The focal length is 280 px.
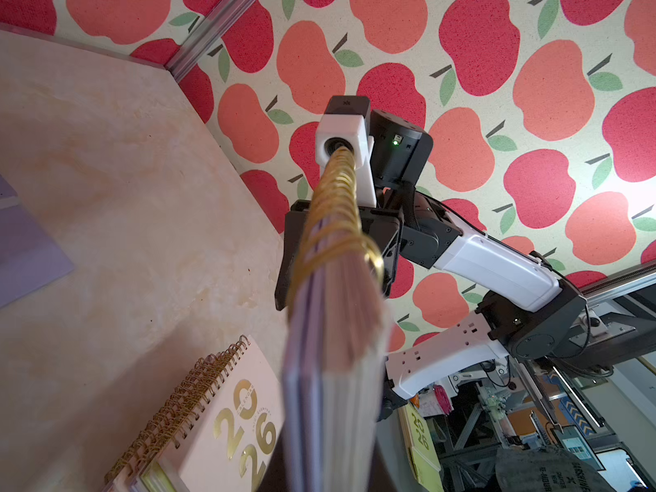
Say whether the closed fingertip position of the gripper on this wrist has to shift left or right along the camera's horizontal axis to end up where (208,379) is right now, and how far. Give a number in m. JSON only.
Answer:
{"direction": "left", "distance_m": 0.122}

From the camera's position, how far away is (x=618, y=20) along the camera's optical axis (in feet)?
1.780

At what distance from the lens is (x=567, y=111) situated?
608 mm

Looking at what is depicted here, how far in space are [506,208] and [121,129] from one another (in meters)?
0.821

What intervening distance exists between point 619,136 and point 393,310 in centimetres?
64.1

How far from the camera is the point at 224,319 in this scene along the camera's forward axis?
0.423 metres

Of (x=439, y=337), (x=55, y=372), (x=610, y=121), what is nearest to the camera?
(x=55, y=372)

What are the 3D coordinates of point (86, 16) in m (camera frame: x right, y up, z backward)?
(-0.387, 0.345, -0.419)

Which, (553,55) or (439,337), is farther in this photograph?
(553,55)

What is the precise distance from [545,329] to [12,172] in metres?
0.638

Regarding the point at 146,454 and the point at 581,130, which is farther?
the point at 581,130

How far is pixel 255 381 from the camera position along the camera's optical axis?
1.022 feet

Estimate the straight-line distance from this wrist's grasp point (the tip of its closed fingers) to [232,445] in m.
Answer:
0.221

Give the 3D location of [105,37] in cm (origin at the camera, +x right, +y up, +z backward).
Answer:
(-40.0, 35.1, -47.3)

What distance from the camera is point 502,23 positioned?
0.567 metres

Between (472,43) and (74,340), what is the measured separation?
80.0cm

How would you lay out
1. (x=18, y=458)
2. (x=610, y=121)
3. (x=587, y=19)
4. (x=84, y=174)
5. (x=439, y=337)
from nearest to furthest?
1. (x=18, y=458)
2. (x=84, y=174)
3. (x=439, y=337)
4. (x=587, y=19)
5. (x=610, y=121)

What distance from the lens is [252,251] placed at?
573 mm

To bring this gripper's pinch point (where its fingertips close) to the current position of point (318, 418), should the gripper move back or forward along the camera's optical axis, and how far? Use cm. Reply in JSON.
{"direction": "back", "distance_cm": 4.7}

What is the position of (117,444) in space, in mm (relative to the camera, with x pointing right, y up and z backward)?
(-192, -169, -246)

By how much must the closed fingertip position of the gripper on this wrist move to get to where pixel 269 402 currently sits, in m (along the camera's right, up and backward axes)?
(-0.065, -0.121, -0.224)

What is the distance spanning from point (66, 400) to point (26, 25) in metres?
0.485

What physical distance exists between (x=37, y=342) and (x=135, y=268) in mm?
117

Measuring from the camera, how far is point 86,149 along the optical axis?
347mm

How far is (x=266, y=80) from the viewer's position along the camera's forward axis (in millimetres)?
660

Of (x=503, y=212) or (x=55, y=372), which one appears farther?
(x=503, y=212)

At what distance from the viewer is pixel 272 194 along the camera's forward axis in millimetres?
763
